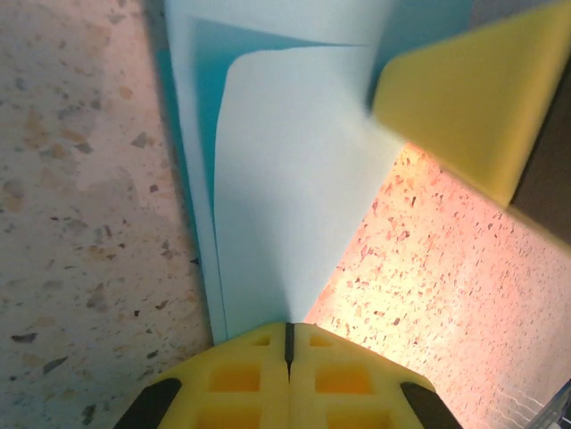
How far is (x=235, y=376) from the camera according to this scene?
2.82 inches

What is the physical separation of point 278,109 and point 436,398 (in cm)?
6.2

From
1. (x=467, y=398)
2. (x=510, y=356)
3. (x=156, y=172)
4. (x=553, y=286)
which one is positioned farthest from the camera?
(x=553, y=286)

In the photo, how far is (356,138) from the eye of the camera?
91mm

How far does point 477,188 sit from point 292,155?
0.127ft

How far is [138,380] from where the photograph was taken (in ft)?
0.23

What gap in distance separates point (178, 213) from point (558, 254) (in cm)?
29.9

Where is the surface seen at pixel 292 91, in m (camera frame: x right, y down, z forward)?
(0.001, -0.027, 0.075)

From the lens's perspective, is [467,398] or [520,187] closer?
[520,187]

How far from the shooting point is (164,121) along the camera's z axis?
0.06 metres

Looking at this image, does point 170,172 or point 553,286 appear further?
point 553,286

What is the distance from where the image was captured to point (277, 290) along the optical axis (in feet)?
0.29

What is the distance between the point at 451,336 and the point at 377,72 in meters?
0.14

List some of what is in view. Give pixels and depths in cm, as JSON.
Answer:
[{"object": "sheet", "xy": [294, 179], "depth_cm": 8.2}]

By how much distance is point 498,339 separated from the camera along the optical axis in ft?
0.73

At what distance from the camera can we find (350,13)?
0.08 metres

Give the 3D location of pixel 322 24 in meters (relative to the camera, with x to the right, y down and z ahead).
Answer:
(0.008, -0.041, 0.075)

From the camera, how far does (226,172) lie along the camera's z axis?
7.1cm
